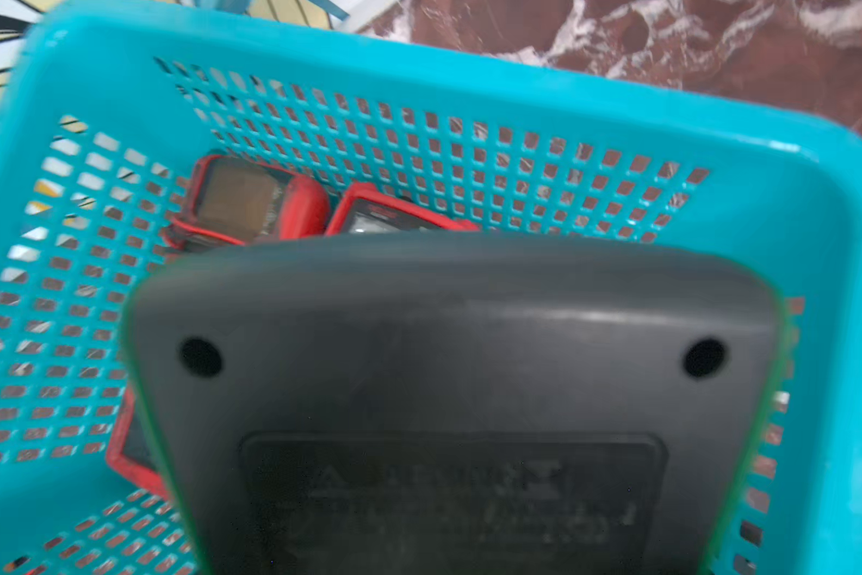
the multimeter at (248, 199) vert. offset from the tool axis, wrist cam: Up 4.9 centimeters
